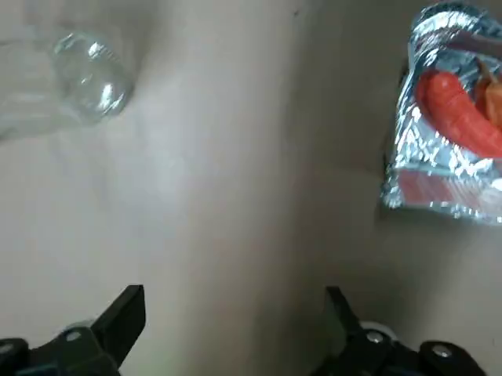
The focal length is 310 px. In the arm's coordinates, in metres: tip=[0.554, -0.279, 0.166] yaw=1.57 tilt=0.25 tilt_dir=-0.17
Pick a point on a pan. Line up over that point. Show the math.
Pan: pixel (446, 140)
Where the gripper would land: (254, 179)
Gap right in the picture ≈ 0.184 m
Gap up in the picture ≈ 0.044 m
Picture right, in the arm's axes = (cos(yaw), sin(yaw)) = (cos(1.57), sin(1.57)) = (0.001, 1.000)
Picture up, in the arm's axes = (-sin(yaw), cos(yaw)) = (-1.000, 0.001)
Move = gap right × picture right + gap up × picture up = 0.184 × (0.001, 1.000) + 0.044 × (-1.000, 0.001) = (-0.044, 0.184) m
Target = tip + move = (0.554, -0.279) + (-0.044, 0.184) = (0.510, -0.095) m
Distance to move = √((-0.044)² + 0.184²) = 0.189 m
Already lined up (within 0.02 m)? 0.189 ≥ 0.02, so no
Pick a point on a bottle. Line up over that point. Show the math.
Bottle: pixel (90, 78)
Where the gripper would land: (254, 179)
Gap right in the picture ≈ -0.155 m
Gap up in the picture ≈ 0.101 m
Picture right, in the arm's axes = (cos(yaw), sin(yaw)) = (cos(1.57), sin(1.57)) = (0.001, 1.000)
Picture up, in the arm's axes = (-sin(yaw), cos(yaw)) = (-1.000, 0.001)
Move = gap right × picture right + gap up × picture up = -0.155 × (0.001, 1.000) + 0.101 × (-1.000, 0.001) = (-0.101, -0.155) m
Target = tip + move = (0.554, -0.279) + (-0.101, -0.155) = (0.453, -0.434) m
Distance to move = √((-0.101)² + (-0.155)²) = 0.185 m
Already lined up (within 0.02 m)? 0.185 ≥ 0.02, so no
